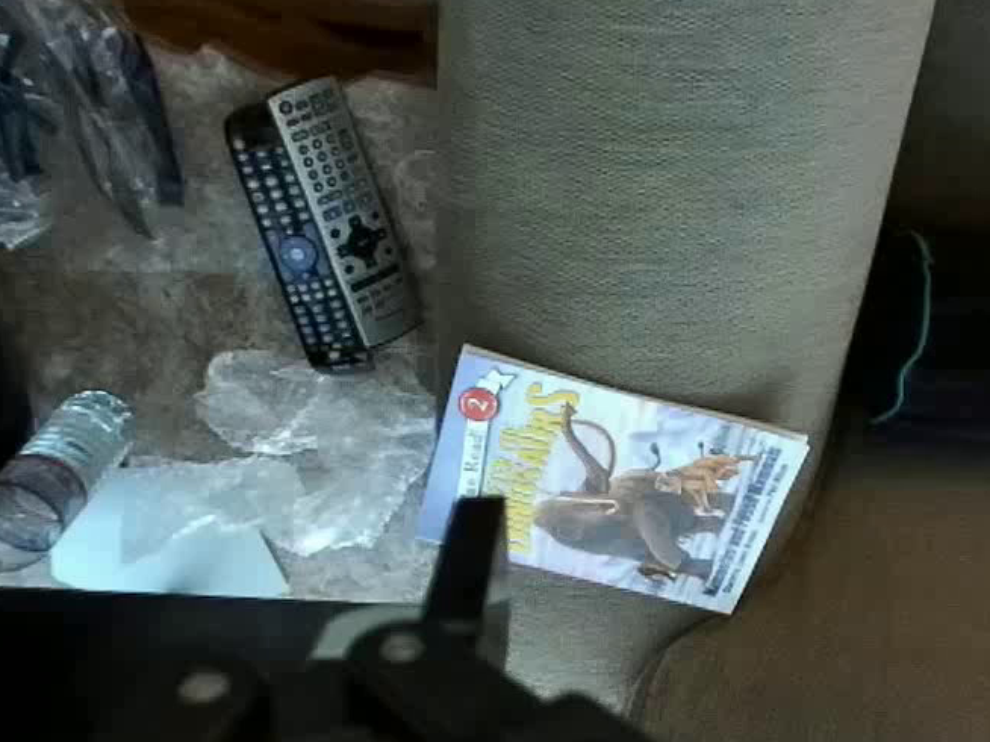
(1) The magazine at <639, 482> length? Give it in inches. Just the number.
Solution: 9.3
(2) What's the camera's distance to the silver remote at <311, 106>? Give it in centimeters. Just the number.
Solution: 73.9
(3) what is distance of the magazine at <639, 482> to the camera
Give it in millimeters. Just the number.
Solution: 747
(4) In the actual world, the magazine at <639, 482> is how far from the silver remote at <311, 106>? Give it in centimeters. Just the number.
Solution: 33.3
